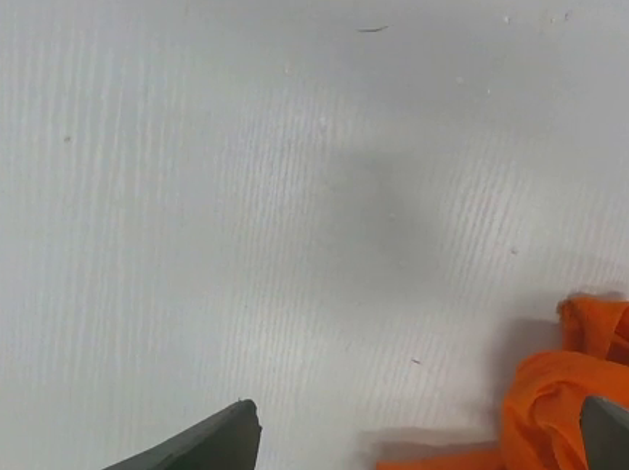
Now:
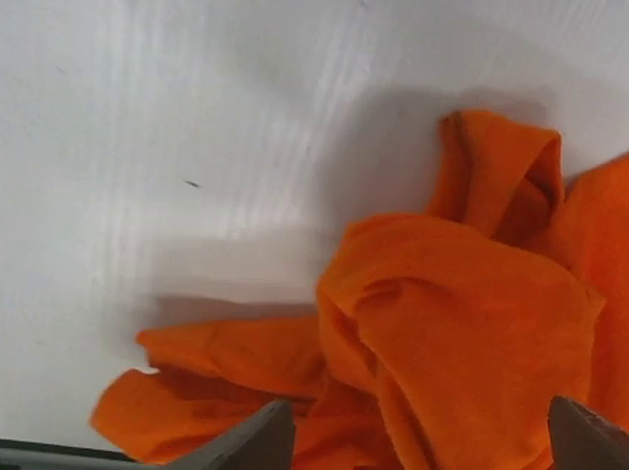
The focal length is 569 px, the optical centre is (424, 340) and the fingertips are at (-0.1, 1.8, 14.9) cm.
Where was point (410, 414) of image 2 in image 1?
[582, 467]
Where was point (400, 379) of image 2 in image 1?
[567, 442]
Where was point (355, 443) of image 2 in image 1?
out of view
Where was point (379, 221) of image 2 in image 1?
[536, 357]
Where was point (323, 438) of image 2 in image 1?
out of view
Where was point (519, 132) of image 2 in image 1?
[607, 304]
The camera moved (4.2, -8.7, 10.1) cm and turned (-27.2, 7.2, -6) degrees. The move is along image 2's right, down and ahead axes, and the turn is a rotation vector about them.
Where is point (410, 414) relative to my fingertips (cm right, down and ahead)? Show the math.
In image 1: (582, 467)
Lens distortion: small
With the camera's turn undone = (582, 467) rotated by (27.2, -7.2, 6) degrees = (507, 204)
Parallax in y = 204 - 414 = -210 px
Pixels from centre = 204 - 340 = -136 px
Depth = (focal length * move down - pixels from centre * move ahead) / parallax = (569 * (-8.7) - (-136) * 10.1) / (-210) = (-4950.3 - (-1373.6)) / (-210) = -3576.7 / (-210) = 17.0 cm
Right of the camera = (x - centre x) * depth / focal length = (410 - 424) * 17.0 / 569 = -0.4 cm
Down from the camera = (y - centre y) * depth / focal length = (414 - 340) * 17.0 / 569 = 2.2 cm
From the fingertips = (right, down, depth) - fingertips = (-0.4, 2.2, 17.0) - (-0.1, 1.8, 14.9) = (-0.3, 0.4, 2.1) cm
Between the fingers? no
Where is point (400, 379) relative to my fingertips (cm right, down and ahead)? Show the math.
In image 1: (567, 442)
Lens distortion: small
With the camera's turn undone = (567, 442) rotated by (27.2, -7.2, 6) degrees = (497, 178)
Parallax in y = 178 - 379 = -201 px
Pixels from centre = 178 - 340 = -162 px
Depth = (focal length * move down - pixels from centre * move ahead) / parallax = (569 * (-8.7) - (-162) * 10.1) / (-201) = (-4950.3 - (-1636.2)) / (-201) = -3314.1 / (-201) = 16.5 cm
Right of the camera = (x - centre x) * depth / focal length = (400 - 424) * 16.5 / 569 = -0.7 cm
Down from the camera = (y - centre y) * depth / focal length = (379 - 340) * 16.5 / 569 = 1.1 cm
From the fingertips = (right, down, depth) - fingertips = (-0.7, 1.1, 16.5) - (-0.1, 1.8, 14.9) = (-0.6, -0.7, 1.6) cm
Between the fingers? maybe
